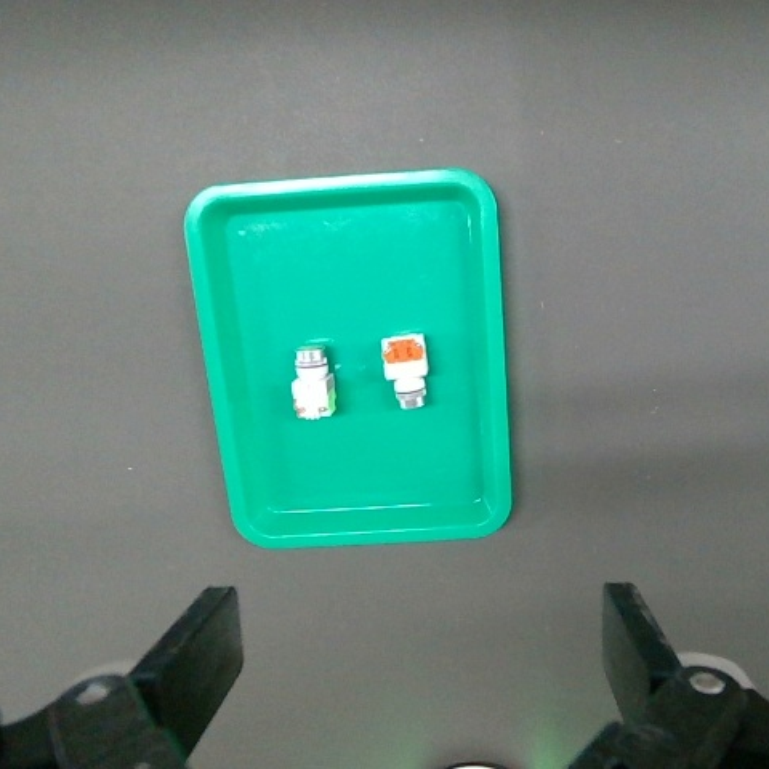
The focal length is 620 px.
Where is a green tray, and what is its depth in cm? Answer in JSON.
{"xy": [342, 263], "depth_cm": 55.4}
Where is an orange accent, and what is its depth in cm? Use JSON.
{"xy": [402, 351], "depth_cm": 54.4}
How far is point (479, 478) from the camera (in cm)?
59.9
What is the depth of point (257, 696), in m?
0.67
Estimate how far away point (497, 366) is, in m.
0.55
